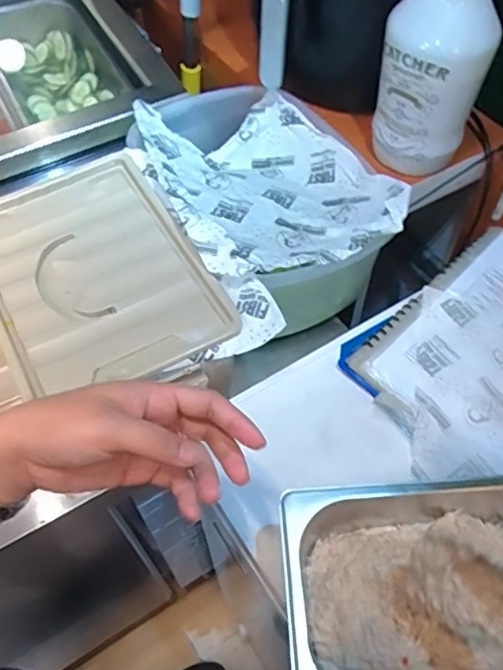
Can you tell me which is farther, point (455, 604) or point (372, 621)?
point (372, 621)

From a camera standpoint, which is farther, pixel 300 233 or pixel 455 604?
pixel 300 233

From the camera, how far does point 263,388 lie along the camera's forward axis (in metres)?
0.635

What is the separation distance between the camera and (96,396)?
1.085ft

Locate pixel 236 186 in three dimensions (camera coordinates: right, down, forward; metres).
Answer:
(-0.018, -0.188, 0.734)

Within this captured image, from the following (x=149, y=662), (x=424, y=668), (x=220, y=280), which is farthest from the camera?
(x=149, y=662)

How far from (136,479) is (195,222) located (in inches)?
13.01

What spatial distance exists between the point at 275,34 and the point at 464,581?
26.19 inches

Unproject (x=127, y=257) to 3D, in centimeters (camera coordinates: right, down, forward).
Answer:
(-13.7, -8.5, 63.8)

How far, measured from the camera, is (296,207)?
2.344 ft

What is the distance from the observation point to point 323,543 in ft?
1.564

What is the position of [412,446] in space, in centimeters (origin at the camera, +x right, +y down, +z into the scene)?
(16.9, 11.8, 57.2)

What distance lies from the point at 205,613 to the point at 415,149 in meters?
1.053

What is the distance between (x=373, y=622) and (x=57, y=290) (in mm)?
454

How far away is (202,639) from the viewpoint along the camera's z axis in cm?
119.4

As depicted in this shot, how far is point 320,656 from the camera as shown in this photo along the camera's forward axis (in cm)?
42.3

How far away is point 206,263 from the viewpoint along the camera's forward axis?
0.596 metres

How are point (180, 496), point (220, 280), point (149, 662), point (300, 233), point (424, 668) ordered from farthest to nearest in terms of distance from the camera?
point (149, 662), point (300, 233), point (220, 280), point (424, 668), point (180, 496)

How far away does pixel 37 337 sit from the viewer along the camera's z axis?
560 millimetres

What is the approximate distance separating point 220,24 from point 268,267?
2.028 feet

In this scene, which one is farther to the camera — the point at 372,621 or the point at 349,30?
the point at 349,30

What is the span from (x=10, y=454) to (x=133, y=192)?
433 millimetres

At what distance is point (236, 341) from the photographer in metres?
0.555
